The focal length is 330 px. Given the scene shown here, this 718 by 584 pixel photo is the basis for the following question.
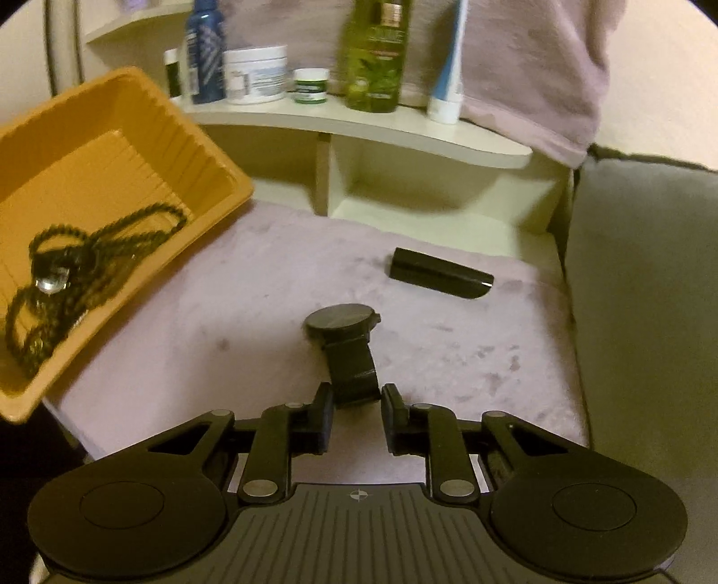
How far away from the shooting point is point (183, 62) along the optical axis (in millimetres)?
277

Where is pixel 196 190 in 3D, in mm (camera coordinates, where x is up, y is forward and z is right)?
(115, 283, -151)

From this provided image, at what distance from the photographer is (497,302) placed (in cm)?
24.6

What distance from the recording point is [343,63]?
26.4 centimetres

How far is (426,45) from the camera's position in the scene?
22.6 cm

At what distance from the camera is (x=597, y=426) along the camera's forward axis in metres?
0.163

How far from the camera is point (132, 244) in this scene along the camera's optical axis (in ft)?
0.815

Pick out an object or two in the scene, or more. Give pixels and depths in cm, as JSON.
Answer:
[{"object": "black wristwatch", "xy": [343, 324], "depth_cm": 18.4}, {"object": "pink towel", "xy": [251, 288], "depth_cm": 23.7}, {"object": "small black case", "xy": [440, 272], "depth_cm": 24.1}]

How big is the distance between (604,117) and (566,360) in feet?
0.845

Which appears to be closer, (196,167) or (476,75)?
(476,75)

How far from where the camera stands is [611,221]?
7.49 inches

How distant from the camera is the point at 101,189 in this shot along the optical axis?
0.785 ft

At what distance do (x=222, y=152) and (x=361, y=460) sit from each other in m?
0.276

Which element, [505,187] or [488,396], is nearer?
[488,396]

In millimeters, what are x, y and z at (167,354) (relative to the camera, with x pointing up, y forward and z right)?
(-28, 192, -120)

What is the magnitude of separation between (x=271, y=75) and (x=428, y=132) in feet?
0.522

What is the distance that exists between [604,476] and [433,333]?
176mm

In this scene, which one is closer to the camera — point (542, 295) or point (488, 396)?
point (488, 396)
